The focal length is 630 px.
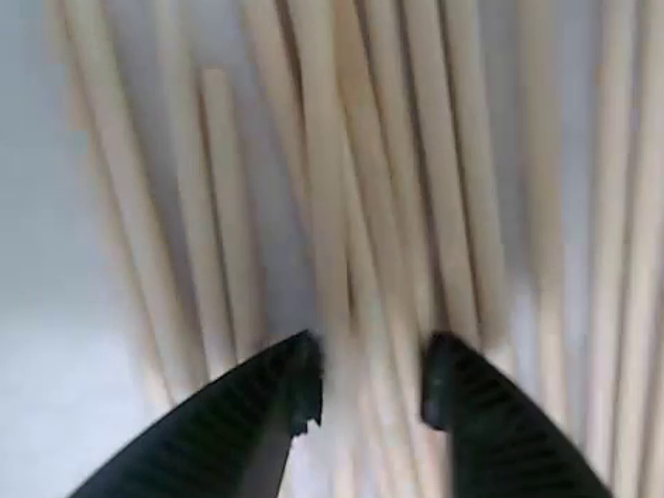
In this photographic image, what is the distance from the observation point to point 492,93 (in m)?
0.123

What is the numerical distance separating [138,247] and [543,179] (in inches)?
3.22

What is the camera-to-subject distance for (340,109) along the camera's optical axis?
4.57 inches

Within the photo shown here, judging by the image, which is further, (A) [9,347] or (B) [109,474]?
(A) [9,347]

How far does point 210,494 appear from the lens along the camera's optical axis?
0.289ft

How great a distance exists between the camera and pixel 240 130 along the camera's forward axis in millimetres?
120

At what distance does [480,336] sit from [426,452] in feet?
0.095

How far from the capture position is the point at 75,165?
120 mm

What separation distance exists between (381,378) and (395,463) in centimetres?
2.2

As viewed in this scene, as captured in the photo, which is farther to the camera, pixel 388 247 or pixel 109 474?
pixel 388 247

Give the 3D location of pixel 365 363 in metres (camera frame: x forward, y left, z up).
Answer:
(0.131, -0.007, -0.024)

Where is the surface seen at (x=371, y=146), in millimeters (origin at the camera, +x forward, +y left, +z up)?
(118, -7, 19)

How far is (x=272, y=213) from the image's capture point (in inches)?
5.00

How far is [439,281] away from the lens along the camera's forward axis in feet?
0.428

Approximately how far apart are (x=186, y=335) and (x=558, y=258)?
0.263 feet

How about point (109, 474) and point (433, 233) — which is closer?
point (109, 474)

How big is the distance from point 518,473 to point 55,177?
0.312 feet

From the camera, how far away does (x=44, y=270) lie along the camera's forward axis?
0.127m

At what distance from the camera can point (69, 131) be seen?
0.386ft

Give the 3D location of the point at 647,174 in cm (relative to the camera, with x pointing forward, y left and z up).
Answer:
(12.9, -6.5, 1.5)

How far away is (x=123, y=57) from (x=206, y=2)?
0.018m
